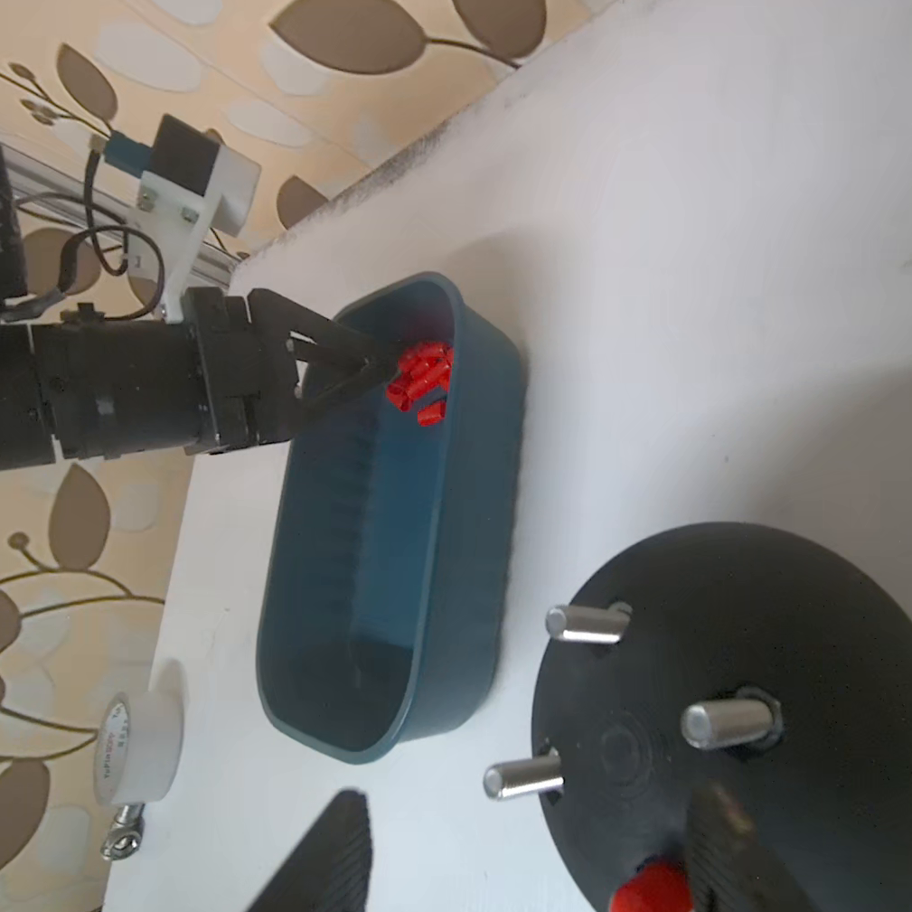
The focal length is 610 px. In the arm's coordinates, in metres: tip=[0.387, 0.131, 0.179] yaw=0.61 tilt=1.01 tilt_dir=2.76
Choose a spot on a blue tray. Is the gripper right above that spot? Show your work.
Blue tray: pixel (399, 497)
Spot straight below the gripper: (694, 791)
Error right in the image ≈ -0.259 m
Error up in the image ≈ 0.142 m
Image right, in the arm's axes = (cos(yaw), sin(yaw)) = (cos(0.61), sin(0.61)) = (0.820, 0.573)
Image up, in the arm's axes = (-sin(yaw), cos(yaw)) = (-0.573, 0.820)
Move = error right × image right + error up × image up = -0.259 × (0.820, 0.573) + 0.142 × (-0.573, 0.820) = (-0.294, -0.032) m
Goal = tip + move = (0.387, 0.131) + (-0.294, -0.032) = (0.093, 0.099) m
Distance to move = √((-0.294)² + (-0.032)²) = 0.296 m
Lined up (within 0.02 m)? 0.296 ≥ 0.02, so no
